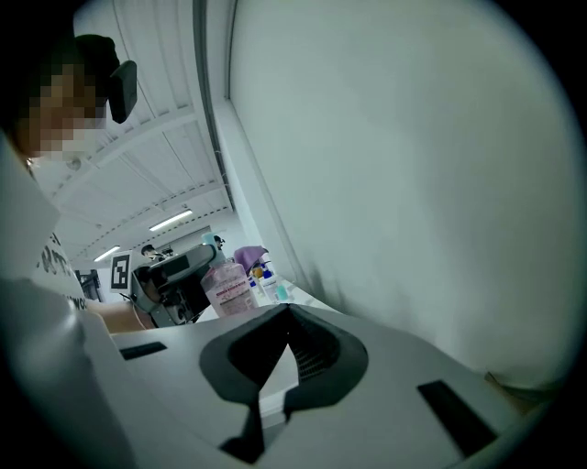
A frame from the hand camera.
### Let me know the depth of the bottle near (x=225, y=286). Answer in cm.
I'd estimate 17.5 centimetres.

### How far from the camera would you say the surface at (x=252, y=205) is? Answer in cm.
The depth is 90.8 centimetres.

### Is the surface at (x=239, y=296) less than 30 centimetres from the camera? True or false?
True.

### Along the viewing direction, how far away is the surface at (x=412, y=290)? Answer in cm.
Roughly 26.7 centimetres.

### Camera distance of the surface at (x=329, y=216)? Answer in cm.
47.1 centimetres, roughly.

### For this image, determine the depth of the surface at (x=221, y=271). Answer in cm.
Maybe 18.1 centimetres.

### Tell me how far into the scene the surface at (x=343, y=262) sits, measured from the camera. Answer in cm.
Estimated at 49.5 centimetres.

